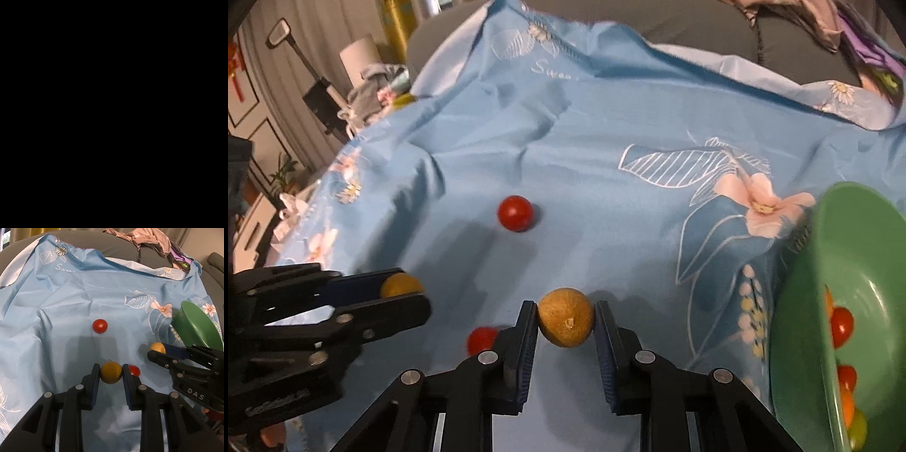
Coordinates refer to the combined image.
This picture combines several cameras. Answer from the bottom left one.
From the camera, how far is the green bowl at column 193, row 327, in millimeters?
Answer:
178 millimeters
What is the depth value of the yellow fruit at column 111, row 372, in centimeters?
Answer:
10.3 centimeters
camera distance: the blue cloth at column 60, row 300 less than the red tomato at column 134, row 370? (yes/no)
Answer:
no
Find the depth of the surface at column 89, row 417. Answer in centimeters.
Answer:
11.7 centimeters
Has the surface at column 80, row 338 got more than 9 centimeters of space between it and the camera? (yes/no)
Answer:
yes
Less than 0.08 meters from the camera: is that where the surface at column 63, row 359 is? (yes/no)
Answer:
no
